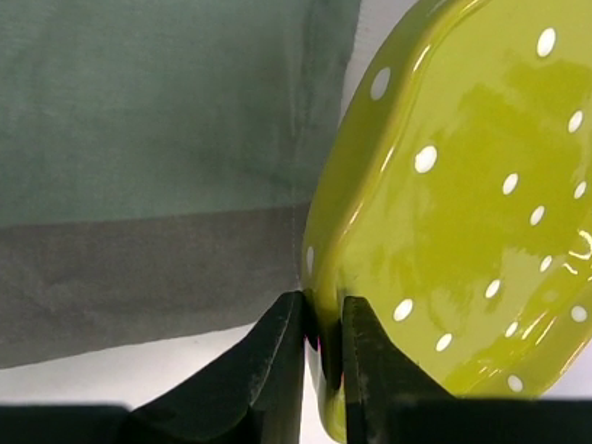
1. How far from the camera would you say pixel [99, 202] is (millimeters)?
204 millimeters
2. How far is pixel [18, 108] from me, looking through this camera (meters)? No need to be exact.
0.18 meters
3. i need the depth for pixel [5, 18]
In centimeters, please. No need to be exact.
17 centimeters
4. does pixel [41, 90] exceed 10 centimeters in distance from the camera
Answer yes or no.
Yes
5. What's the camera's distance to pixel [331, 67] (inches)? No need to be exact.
10 inches
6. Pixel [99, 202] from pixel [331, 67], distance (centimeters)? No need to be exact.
11 centimeters
